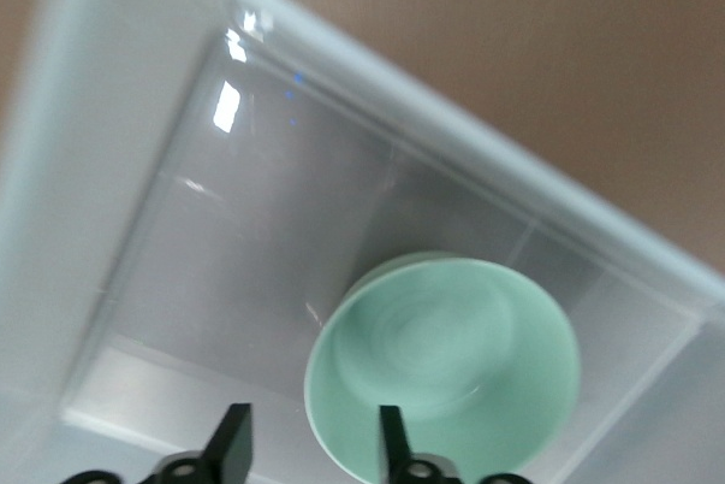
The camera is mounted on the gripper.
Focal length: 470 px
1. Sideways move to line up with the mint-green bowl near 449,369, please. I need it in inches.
right 2.6
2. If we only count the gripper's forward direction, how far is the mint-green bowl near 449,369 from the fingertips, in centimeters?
8.5
